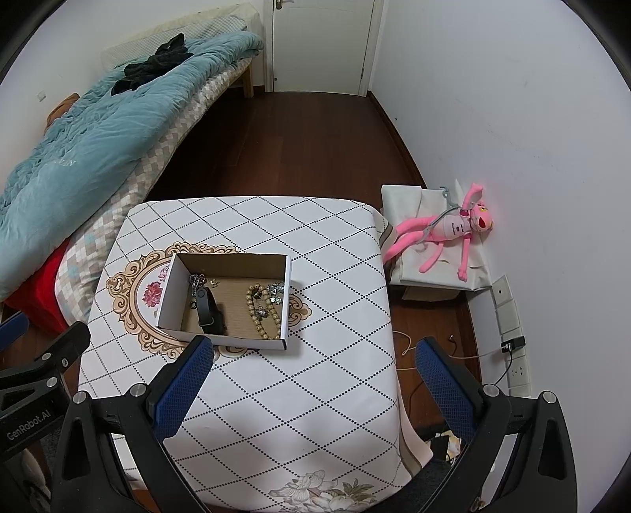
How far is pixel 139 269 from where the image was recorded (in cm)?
38.7

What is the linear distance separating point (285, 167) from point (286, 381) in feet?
3.741

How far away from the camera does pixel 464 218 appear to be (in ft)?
2.257

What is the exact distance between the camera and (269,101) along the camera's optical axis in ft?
5.482

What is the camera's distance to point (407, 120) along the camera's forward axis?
1.196 m

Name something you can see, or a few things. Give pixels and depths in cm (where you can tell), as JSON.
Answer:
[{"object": "watch", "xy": [208, 311], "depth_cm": 30.9}, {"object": "cable", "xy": [511, 361]}, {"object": "pink plush toy", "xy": [453, 229], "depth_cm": 71.3}]

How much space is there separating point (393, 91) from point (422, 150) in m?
0.665

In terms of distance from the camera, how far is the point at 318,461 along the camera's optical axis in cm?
26.2

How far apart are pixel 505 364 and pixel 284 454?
0.704 metres

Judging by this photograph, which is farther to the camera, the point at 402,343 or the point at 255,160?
the point at 255,160

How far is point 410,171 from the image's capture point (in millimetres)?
1254

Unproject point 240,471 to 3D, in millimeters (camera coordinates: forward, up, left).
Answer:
(244, -288, 104)

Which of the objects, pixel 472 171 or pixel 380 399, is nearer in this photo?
pixel 380 399

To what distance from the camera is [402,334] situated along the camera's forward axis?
0.808 metres

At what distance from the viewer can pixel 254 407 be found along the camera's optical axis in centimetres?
29.7

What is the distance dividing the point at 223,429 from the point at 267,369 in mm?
116

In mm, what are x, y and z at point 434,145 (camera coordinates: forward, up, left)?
(952, 587, -576)

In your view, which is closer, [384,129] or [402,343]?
[402,343]
